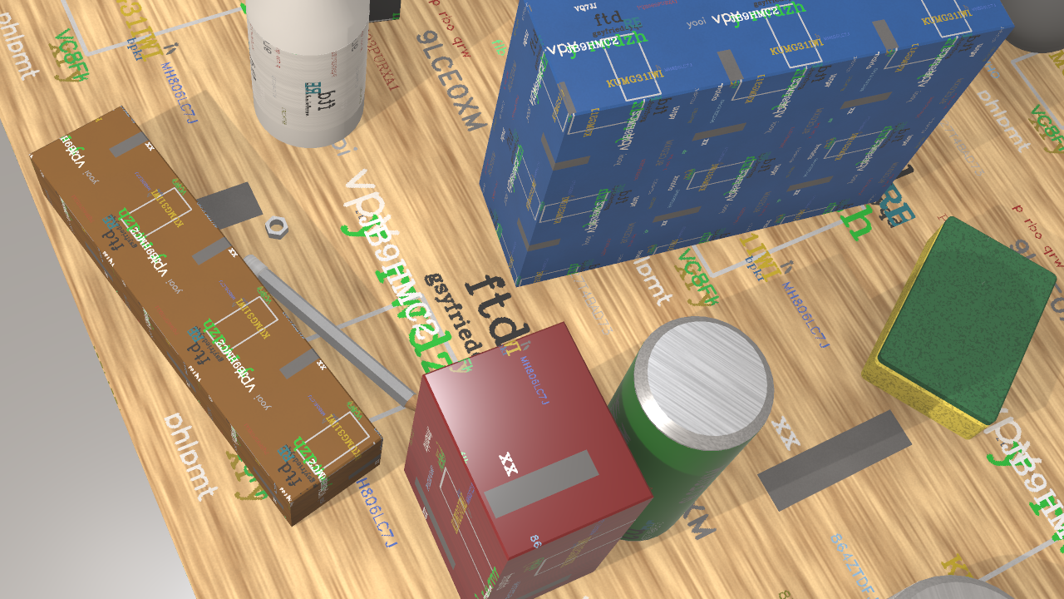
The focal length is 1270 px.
<question>Measure the straight-line distance from the box near (209, 314) to the spot at pixel (895, 368). No need to be exact. Reply in plain English.</question>
<answer>~32cm</answer>
<question>From the pencil near (332, 334), how far is the sponge near (960, 329)? No need to be exact. Reply in plain English.</question>
<answer>Estimated: 30cm.</answer>
<question>Length of the straight line joining the nut near (276, 221) and the spot at pixel (800, 280)? No need to be exact. Reply in plain English.</question>
<answer>Approximately 26cm.</answer>
<question>Which of the box near (209, 314) and the spot at pixel (800, 280) is at the front, depth-wise? Reply in plain English.</question>
<answer>The box near (209, 314), by the look of it.</answer>
<question>From where this photo was taken, how far away is the sponge near (960, 329)? No need to be exact. Reply in plain English.</question>
<answer>I'd estimate 62cm.</answer>
<question>Give me the range from the camera to the nut near (276, 221). No need to be exact. Reply in plain English.</question>
<answer>Roughly 61cm from the viewpoint.</answer>
<question>Depth reading at the pencil near (332, 334)? No need to be exact. Reply in plain English.</question>
<answer>About 59cm.</answer>
<question>In this image, which is closer: the spot at pixel (352, 424) or the spot at pixel (649, 286)? Reply in plain English.</question>
<answer>Going with the spot at pixel (352, 424).</answer>
